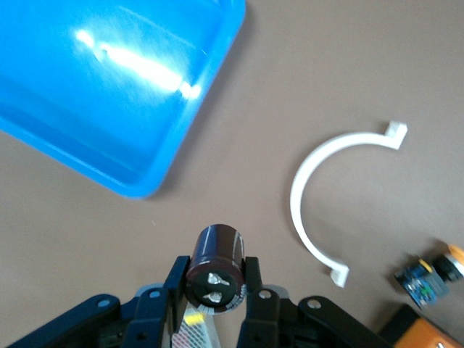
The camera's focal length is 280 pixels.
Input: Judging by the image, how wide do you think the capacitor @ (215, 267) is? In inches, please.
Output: about 1.1 in
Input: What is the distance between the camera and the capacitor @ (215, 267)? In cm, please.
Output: about 13.3 cm
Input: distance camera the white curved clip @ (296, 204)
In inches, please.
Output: about 12.7 in
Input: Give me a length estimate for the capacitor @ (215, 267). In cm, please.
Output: about 4.8 cm
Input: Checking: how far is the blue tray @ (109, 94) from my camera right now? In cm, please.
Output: about 33.6 cm
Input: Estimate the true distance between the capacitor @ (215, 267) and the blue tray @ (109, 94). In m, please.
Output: about 0.285 m
